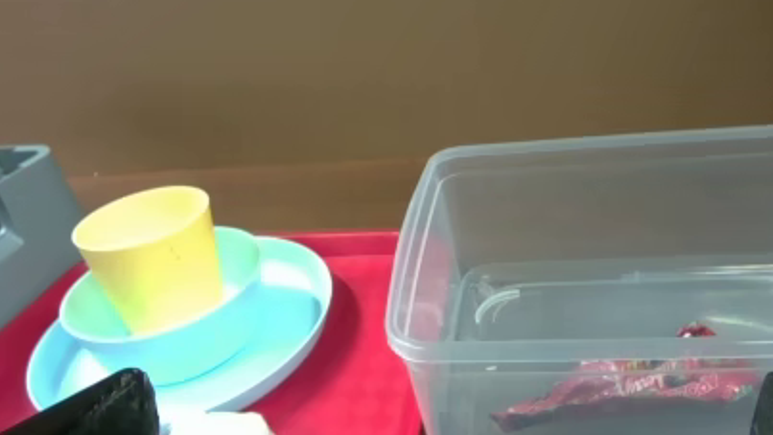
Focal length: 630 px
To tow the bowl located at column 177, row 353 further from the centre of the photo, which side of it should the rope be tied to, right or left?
Left
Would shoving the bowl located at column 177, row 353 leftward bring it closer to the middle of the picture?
No
